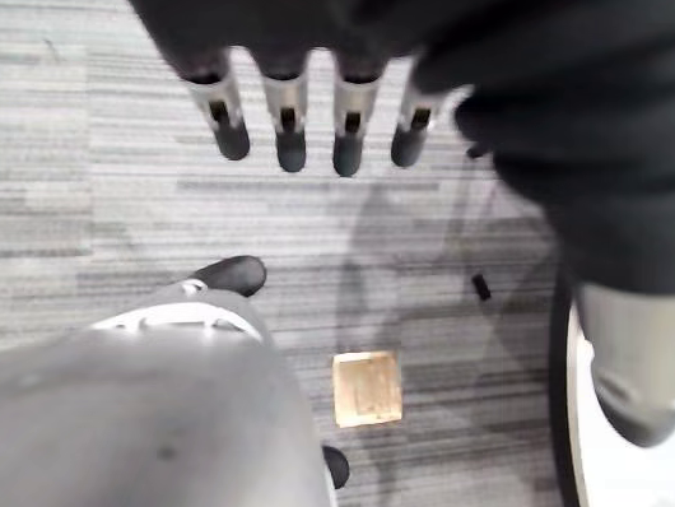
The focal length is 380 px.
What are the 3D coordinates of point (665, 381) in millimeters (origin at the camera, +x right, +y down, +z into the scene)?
(119, 47, 142)

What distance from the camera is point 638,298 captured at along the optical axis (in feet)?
0.389

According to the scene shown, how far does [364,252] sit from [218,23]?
55.6cm

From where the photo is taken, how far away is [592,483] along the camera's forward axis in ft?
0.909

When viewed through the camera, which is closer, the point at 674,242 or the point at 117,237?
the point at 674,242

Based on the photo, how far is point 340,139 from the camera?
0.559ft

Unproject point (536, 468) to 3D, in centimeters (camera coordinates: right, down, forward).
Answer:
(33.1, 35.7, 64.6)

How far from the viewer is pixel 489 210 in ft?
2.218

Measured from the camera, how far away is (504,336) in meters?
0.659

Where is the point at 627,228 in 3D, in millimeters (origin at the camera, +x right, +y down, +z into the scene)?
(71, -6, 96)

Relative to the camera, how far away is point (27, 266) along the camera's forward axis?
53.3 cm

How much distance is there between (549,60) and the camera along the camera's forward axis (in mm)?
73

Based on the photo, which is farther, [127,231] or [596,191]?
[127,231]

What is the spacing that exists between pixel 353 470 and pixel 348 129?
0.584 metres

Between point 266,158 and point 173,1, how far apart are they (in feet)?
1.808

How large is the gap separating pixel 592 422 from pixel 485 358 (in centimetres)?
38.3

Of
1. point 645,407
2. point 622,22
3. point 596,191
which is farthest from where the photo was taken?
point 645,407

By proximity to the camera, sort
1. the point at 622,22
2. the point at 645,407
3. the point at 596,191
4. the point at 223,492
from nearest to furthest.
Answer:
the point at 622,22 < the point at 596,191 < the point at 223,492 < the point at 645,407

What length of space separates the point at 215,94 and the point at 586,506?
1.142ft

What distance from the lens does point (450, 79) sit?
9.4 centimetres

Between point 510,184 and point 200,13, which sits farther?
point 510,184

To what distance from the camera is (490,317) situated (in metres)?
0.658

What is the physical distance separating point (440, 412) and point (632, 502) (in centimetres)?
35.7
